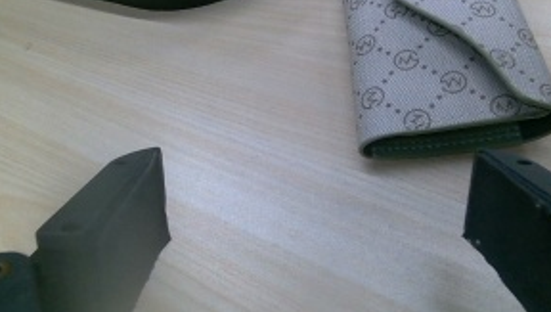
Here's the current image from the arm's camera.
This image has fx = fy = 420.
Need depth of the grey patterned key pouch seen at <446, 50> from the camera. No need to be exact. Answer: Its depth is about 14cm.
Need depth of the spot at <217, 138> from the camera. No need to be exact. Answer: Its depth is about 17cm.
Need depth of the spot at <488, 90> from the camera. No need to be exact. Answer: Its depth is about 13cm.
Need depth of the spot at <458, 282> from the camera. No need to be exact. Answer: Its depth is about 13cm.
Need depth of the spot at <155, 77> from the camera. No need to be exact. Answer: Its depth is about 20cm.
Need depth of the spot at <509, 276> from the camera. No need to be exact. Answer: Its depth is about 8cm.
